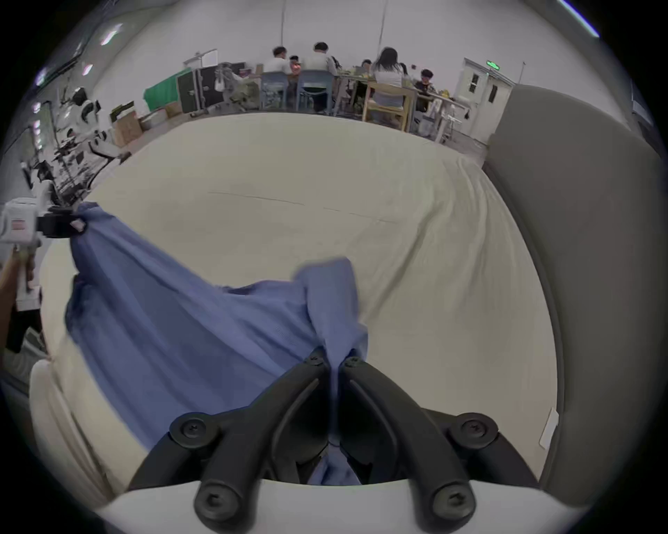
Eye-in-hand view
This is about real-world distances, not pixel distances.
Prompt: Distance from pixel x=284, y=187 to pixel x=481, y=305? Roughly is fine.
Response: Roughly 47 centimetres.

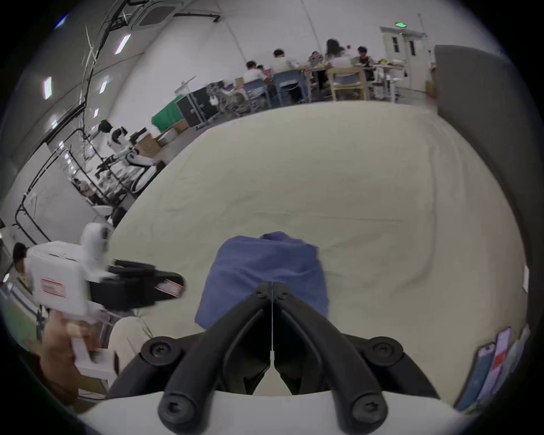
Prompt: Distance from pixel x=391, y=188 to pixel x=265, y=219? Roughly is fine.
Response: Roughly 33 centimetres.

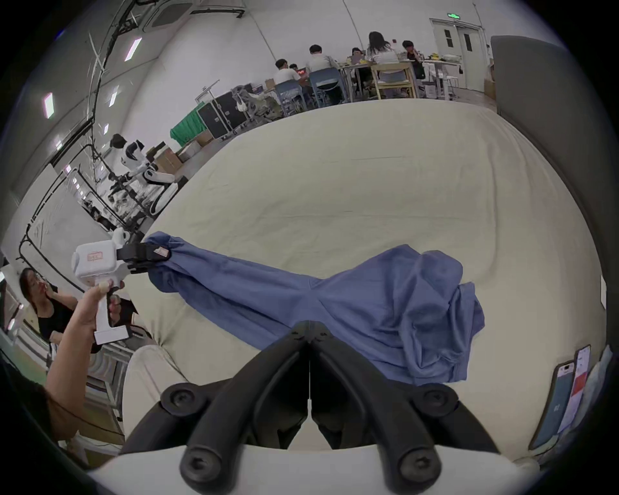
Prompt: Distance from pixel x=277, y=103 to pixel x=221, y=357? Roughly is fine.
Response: Roughly 467 centimetres.

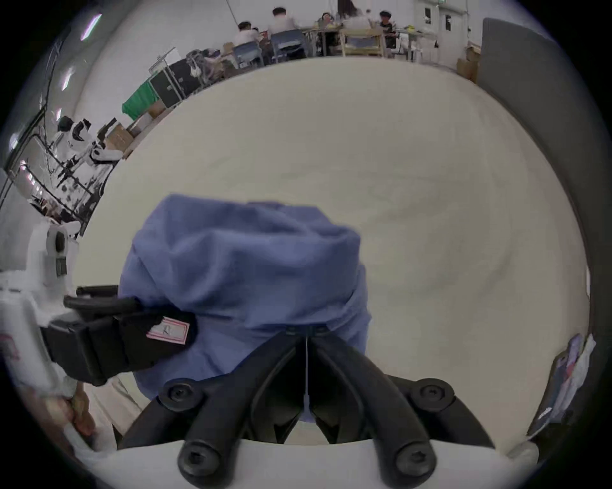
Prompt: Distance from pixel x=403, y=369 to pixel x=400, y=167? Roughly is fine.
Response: Roughly 24 centimetres.

